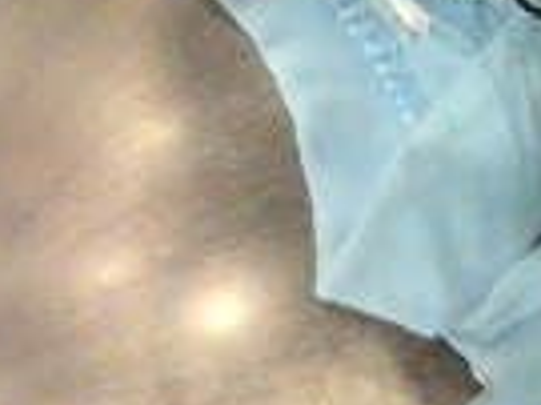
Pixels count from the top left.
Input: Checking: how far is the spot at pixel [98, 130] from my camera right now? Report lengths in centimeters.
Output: 14.2 cm
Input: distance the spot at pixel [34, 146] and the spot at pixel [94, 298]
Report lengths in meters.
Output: 0.112 m
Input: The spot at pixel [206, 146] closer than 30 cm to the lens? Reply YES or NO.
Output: YES
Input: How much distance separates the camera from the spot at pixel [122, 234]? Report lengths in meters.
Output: 0.131 m
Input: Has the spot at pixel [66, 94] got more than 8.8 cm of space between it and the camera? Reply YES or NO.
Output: YES
